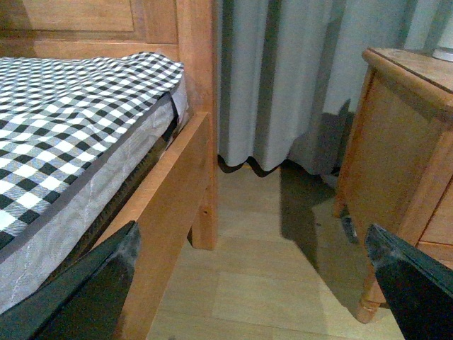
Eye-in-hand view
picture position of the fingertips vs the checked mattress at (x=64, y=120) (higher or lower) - Lower.
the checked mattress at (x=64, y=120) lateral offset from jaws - 156 mm to the left.
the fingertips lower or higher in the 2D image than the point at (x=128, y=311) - Higher.
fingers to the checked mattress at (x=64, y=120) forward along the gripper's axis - 168 mm.
